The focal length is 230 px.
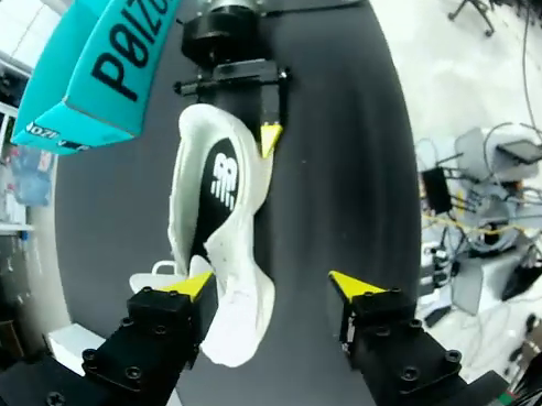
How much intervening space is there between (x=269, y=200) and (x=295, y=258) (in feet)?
0.25

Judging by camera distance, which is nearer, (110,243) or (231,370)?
(231,370)

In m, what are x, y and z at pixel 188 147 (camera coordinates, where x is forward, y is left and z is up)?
(0.222, 0.084, 0.055)

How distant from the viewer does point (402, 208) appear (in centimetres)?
25.3

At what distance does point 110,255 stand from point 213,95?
31.7 centimetres

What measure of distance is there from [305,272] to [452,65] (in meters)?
1.51

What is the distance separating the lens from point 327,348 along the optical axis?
26.0cm

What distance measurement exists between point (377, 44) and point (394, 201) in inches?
9.38

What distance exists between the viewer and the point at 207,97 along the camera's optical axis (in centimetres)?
29.0

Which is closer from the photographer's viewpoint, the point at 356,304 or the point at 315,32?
the point at 356,304

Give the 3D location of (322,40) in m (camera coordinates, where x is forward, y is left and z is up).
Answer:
(0.280, -0.077, 0.242)

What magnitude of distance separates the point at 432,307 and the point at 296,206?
3.244 ft

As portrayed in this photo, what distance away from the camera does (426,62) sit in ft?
3.04

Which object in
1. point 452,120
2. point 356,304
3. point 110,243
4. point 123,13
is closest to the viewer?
point 356,304

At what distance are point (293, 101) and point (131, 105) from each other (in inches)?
9.76

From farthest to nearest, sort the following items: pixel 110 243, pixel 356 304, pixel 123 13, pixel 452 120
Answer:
pixel 452 120 → pixel 110 243 → pixel 123 13 → pixel 356 304

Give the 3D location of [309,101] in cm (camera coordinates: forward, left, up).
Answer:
(27.9, -4.9, 13.1)

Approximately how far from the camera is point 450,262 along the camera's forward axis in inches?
29.90

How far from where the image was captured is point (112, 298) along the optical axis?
326mm

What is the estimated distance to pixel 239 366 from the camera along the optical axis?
280 mm

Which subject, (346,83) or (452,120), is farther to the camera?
(452,120)

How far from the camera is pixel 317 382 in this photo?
0.851 ft

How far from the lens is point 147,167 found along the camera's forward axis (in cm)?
31.8
